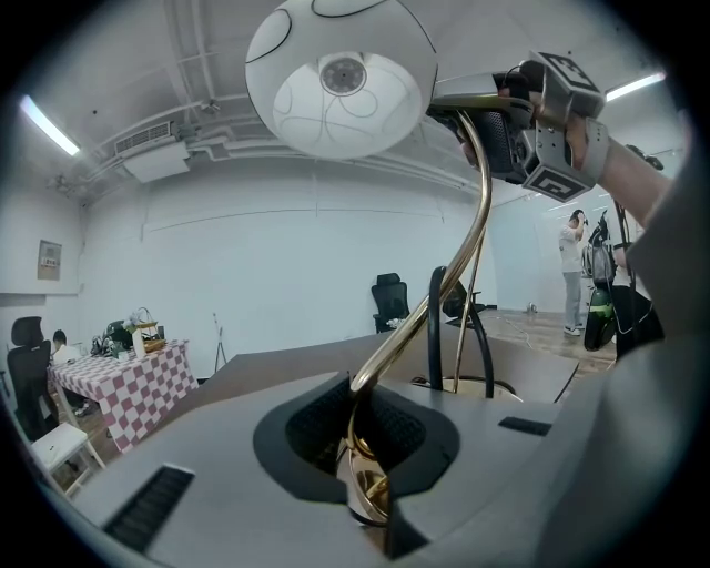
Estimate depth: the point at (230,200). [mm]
~1709 mm

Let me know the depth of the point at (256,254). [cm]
~182.2 cm

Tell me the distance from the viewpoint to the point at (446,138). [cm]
~223.7 cm

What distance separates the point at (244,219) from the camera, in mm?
~1776 mm

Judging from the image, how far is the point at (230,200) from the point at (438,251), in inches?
~129.2 in

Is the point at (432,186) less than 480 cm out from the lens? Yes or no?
yes

